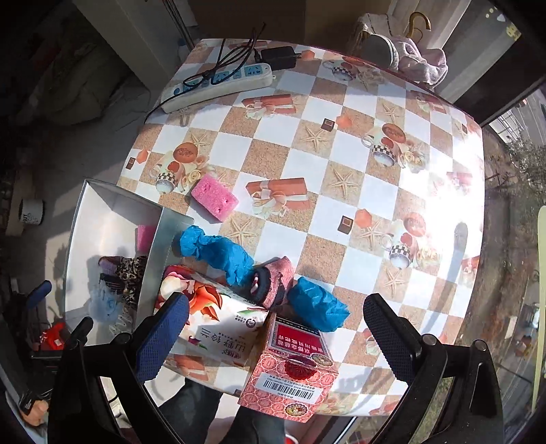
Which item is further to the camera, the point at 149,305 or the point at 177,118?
the point at 177,118

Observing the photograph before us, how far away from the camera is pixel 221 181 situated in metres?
0.333

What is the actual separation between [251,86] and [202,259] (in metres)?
0.329

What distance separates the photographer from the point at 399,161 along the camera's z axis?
320mm

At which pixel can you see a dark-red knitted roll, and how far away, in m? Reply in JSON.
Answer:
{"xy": [273, 283], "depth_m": 0.266}

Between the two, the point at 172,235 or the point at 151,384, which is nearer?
the point at 172,235

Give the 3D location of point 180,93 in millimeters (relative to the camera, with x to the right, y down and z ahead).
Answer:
(-177, -263, 302)

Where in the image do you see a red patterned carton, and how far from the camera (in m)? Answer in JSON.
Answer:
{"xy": [292, 372], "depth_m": 0.162}

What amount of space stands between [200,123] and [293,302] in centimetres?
35.2

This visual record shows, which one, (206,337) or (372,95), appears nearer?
(206,337)

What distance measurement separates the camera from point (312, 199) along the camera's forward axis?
1.063 ft

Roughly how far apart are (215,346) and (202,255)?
13.3 cm

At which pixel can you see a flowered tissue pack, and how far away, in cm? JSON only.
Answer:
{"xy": [211, 324], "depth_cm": 25.2}

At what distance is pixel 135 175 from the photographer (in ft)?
1.128

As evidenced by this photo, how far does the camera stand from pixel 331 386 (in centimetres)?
15.8

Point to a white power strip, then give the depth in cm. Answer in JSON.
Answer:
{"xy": [220, 87], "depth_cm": 32.0}

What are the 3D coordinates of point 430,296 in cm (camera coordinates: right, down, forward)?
(28.6, 11.6, 30.0)

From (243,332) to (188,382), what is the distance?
0.402m

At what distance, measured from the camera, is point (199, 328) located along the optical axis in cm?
25.2

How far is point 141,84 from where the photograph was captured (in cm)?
99.6

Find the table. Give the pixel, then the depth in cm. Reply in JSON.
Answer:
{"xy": [341, 163], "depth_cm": 32.6}

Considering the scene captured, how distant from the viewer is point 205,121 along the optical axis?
0.343m
